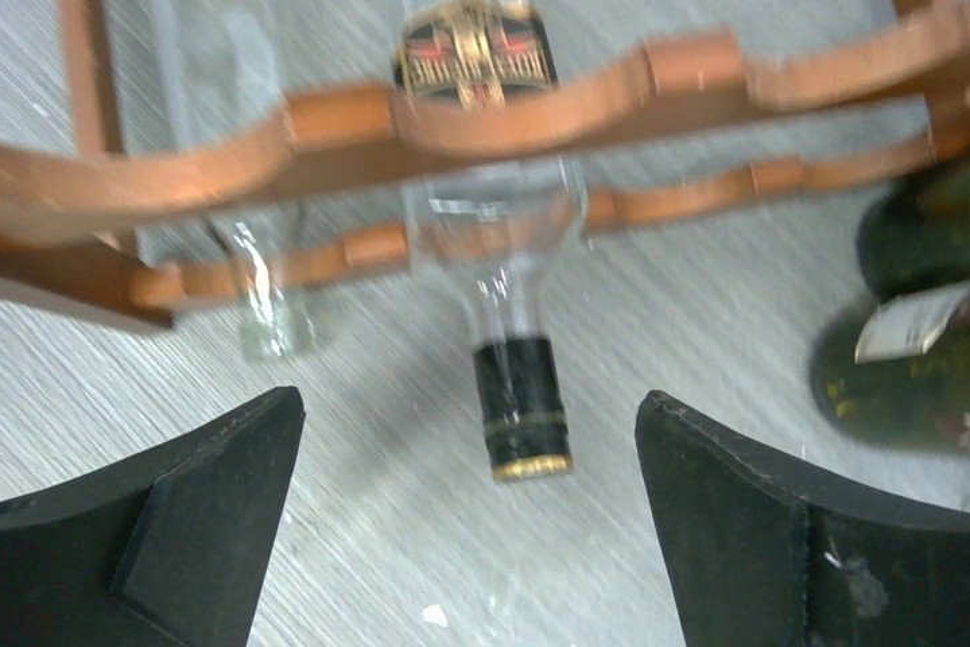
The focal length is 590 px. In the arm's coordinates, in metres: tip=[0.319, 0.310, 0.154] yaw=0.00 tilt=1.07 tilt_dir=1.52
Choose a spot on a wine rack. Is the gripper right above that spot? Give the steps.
Wine rack: at (27, 216)
Spot straight below the gripper: (441, 421)
Gap right in the picture ≈ -0.096 m
Gap up in the picture ≈ 0.037 m
Picture right, in the arm's axes = (cos(yaw), sin(yaw)) = (cos(0.00), sin(0.00)) = (1.000, 0.000)
Picture up, in the arm's axes = (-sin(yaw), cos(yaw)) = (0.000, 1.000)
Move = gap right · picture right + gap up · picture up = -0.096 · (1.000, 0.000) + 0.037 · (0.000, 1.000) = (-0.096, 0.037) m
Goal = tip + move = (0.319, 0.310) + (-0.096, 0.037) = (0.223, 0.347) m
Length of the move = √((-0.096)² + 0.037²) = 0.103 m
Lined up (within 0.02 m)? 0.103 ≥ 0.02, so no
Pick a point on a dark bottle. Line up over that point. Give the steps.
Dark bottle: at (959, 228)
Spot straight below the gripper: (441, 421)
Gap right in the picture ≈ 0.221 m
Gap up in the picture ≈ 0.080 m
Picture right, in the arm's axes = (cos(yaw), sin(yaw)) = (cos(0.00), sin(0.00)) = (1.000, 0.000)
Picture up, in the arm's axes = (-sin(yaw), cos(yaw)) = (0.000, 1.000)
Move = gap right · picture right + gap up · picture up = 0.221 · (1.000, 0.000) + 0.080 · (0.000, 1.000) = (0.221, 0.080) m
Goal = tip + move = (0.319, 0.310) + (0.221, 0.080) = (0.540, 0.390) m
Length of the move = √(0.221² + 0.080²) = 0.235 m
Lined up already (within 0.02 m)? 0.235 ≥ 0.02, so no
